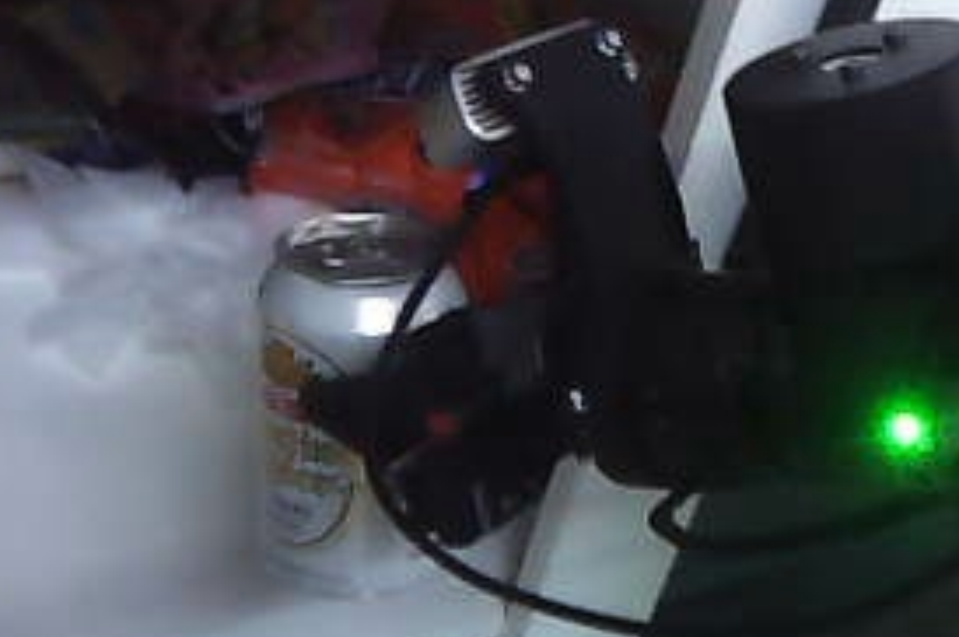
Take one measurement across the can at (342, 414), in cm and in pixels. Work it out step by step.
Actual span ~ 12.5 cm
Edges: (335, 589), (352, 211)
Span in the image = sqrt((352 - 335)**2 + (589 - 211)**2) = 378 px
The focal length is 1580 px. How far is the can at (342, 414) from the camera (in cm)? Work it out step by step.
Depth = focal length * actual span / span in the image = 1580 * 12.5 / 378 = 52.2 cm
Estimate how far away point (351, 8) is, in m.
0.90
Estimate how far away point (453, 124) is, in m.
0.45
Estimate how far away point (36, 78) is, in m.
0.91
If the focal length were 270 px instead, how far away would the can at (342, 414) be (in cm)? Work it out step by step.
Depth = focal length * actual span / span in the image = 270 * 12.5 / 378 = 8.9 cm
